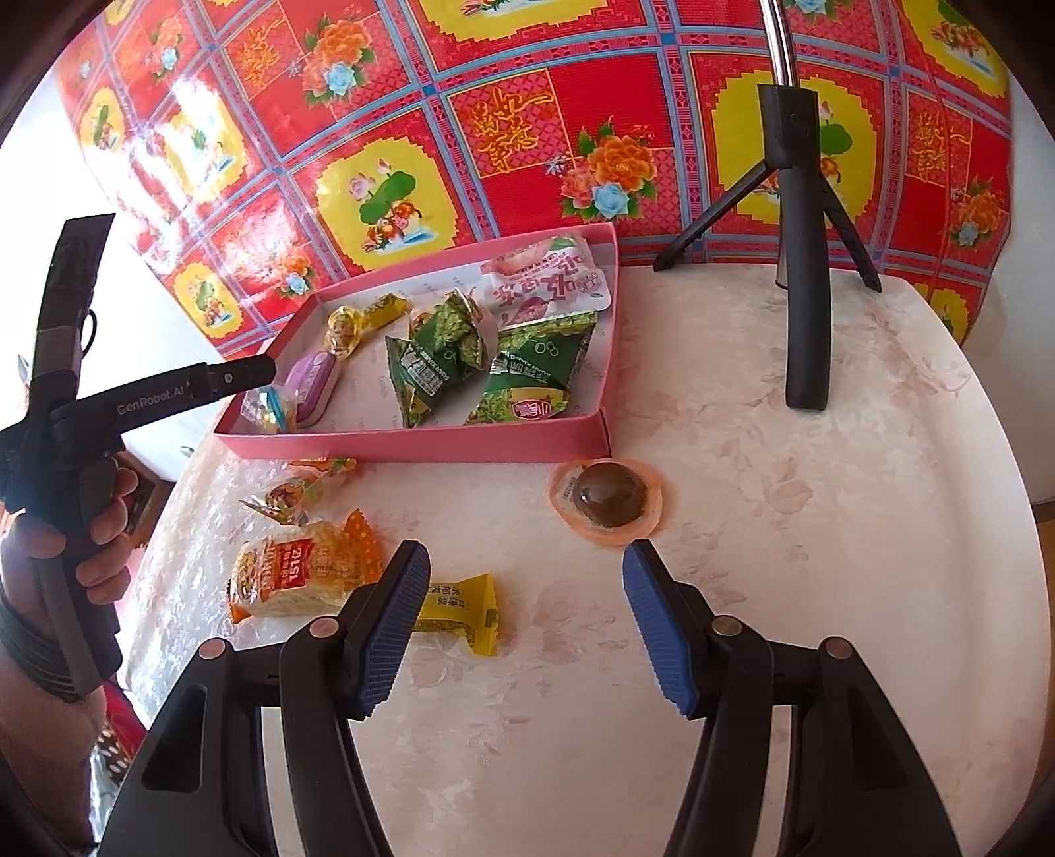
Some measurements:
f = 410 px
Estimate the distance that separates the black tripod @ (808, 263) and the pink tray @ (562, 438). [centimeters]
Close to 13.8 centimeters.
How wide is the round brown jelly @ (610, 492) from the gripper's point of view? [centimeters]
Close to 2.8 centimeters.
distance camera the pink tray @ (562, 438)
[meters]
About 0.158 meters.
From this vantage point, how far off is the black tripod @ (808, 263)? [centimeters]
Roughly 13.6 centimeters from the viewpoint.
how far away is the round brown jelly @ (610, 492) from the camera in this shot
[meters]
It's roughly 0.147 meters from the lens.
